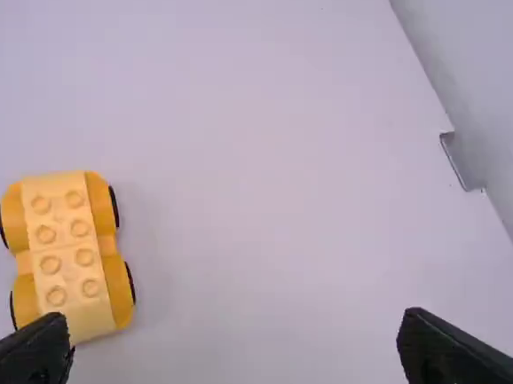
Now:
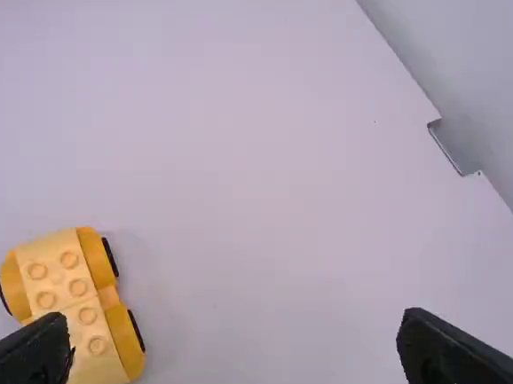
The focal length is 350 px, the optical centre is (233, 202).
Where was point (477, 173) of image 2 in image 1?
[480, 190]
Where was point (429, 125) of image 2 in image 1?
[441, 136]
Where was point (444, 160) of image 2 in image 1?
[451, 173]
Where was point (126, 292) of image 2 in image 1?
[124, 242]
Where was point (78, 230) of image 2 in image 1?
[86, 173]
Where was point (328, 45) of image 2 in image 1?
[356, 41]
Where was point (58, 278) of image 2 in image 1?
[60, 216]
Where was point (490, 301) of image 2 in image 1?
[474, 313]
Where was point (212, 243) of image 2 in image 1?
[215, 212]
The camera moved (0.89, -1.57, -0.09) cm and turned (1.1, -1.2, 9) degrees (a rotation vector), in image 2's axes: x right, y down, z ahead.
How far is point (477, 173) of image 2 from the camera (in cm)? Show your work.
In image 1: (480, 190)
Lens distortion: small
Without the rotation = (480, 190) rotated by (-1.1, 1.2, -9) degrees = (486, 157)
Parallax in y = 157 - 173 = -16 px
Pixels from centre = 157 - 202 = -45 px
Depth = (focal length × move down - pixels from centre × move ahead) / parallax = (350 × (-1.57) - (-45) × (-0.09)) / (-16) = (-549.5 - 4.05) / (-16) = -553.55 / (-16) = 34.6 cm
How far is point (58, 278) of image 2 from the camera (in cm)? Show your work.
In image 1: (60, 216)
Lens distortion: small
Without the rotation = (60, 216) rotated by (-1.1, 1.2, -9) degrees = (74, 249)
Parallax in y = 249 - 278 = -29 px
Pixels from centre = 249 - 202 = 47 px
Depth = (focal length × move down - pixels from centre × move ahead) / parallax = (350 × (-1.57) - 47 × (-0.09)) / (-29) = (-549.5 - (-4.23)) / (-29) = -545.27 / (-29) = 18.8 cm
